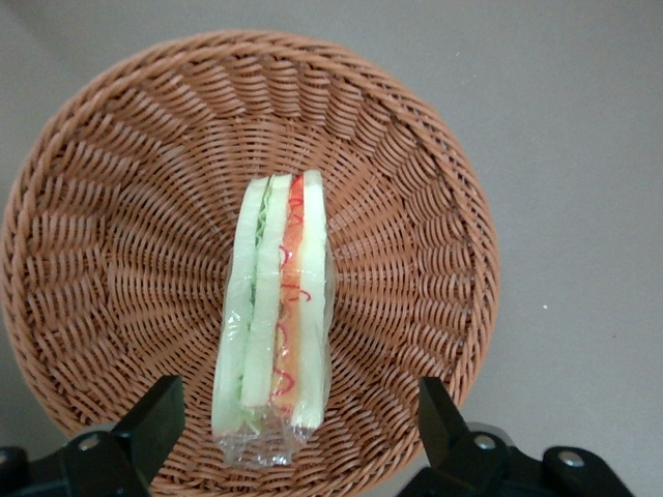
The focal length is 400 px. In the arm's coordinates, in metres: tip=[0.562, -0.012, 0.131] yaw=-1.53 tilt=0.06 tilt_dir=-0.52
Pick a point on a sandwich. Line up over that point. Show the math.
Sandwich: at (275, 310)
Spot straight below the gripper: (305, 371)
Error right in the picture: about -0.015 m
Error up in the picture: about 0.024 m
Picture right, in the arm's axes = (cos(yaw), sin(yaw)) = (cos(-1.53), sin(-1.53)) = (0.041, -0.999)
Picture up, in the arm's axes = (-sin(yaw), cos(yaw)) = (0.999, 0.041)
Move = error right * picture right + error up * picture up = -0.015 * (0.041, -0.999) + 0.024 * (0.999, 0.041) = (0.023, 0.016) m
Target = tip + move = (0.562, -0.012) + (0.023, 0.016) = (0.585, 0.004) m
Length of the move = sqrt(0.023^2 + 0.016^2) = 0.028 m
Lined up before the move (within 0.02 m)? 0.028 >= 0.02, so no
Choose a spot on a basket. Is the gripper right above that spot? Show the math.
Basket: at (415, 208)
Spot straight below the gripper: (305, 371)
Error right in the picture: about 0.071 m
Error up in the picture: about 0.070 m
Picture right, in the arm's axes = (cos(yaw), sin(yaw)) = (cos(-1.53), sin(-1.53)) = (0.041, -0.999)
Picture up, in the arm's axes = (-sin(yaw), cos(yaw)) = (0.999, 0.041)
Move = error right * picture right + error up * picture up = 0.071 * (0.041, -0.999) + 0.070 * (0.999, 0.041) = (0.073, -0.068) m
Target = tip + move = (0.562, -0.012) + (0.073, -0.068) = (0.635, -0.080) m
Length of the move = sqrt(0.073^2 + (-0.068)^2) = 0.100 m
Lined up (within 0.02 m)? 0.100 >= 0.02, so no
